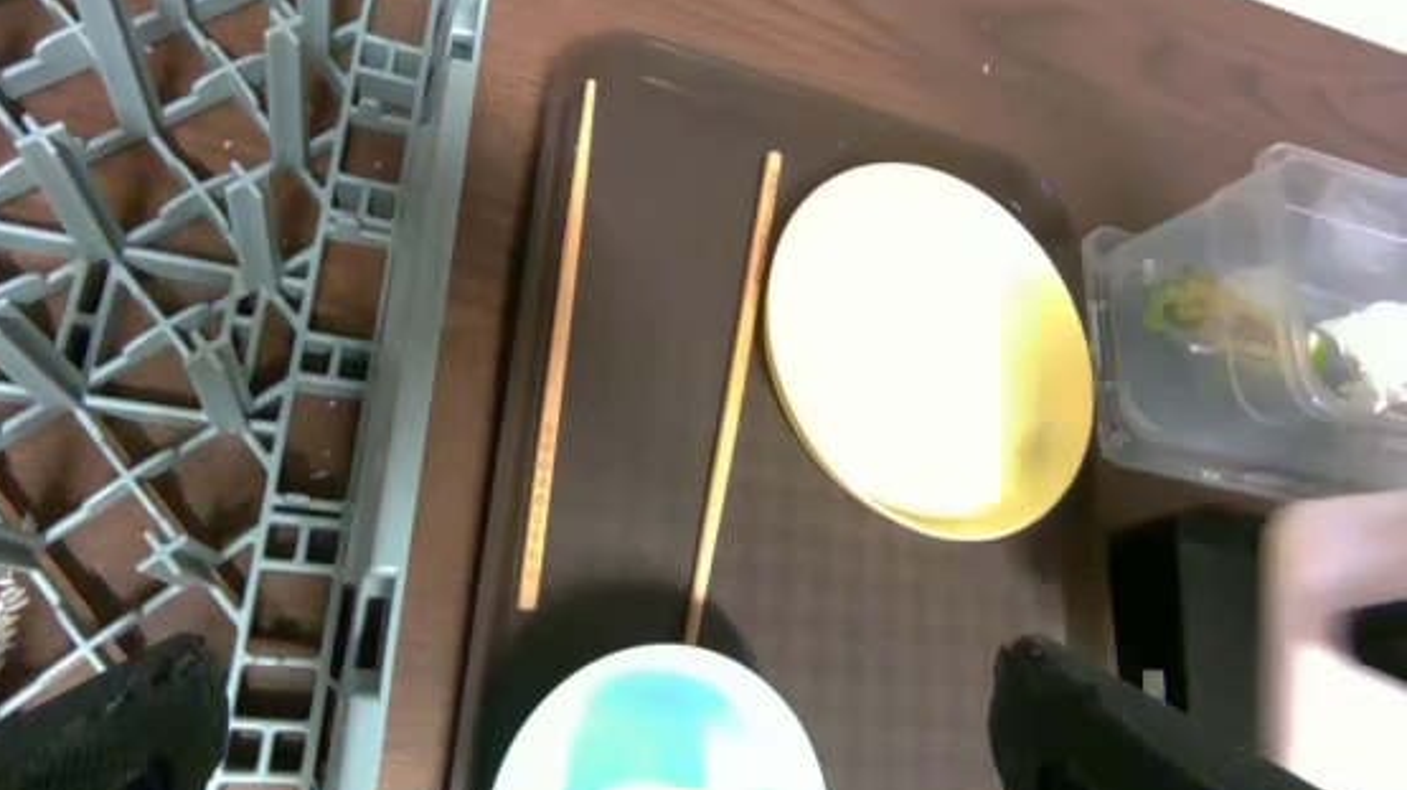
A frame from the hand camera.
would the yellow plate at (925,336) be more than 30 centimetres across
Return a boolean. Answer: False
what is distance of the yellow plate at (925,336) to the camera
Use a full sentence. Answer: From where the picture was taken, the yellow plate at (925,336) is about 16.1 inches away.
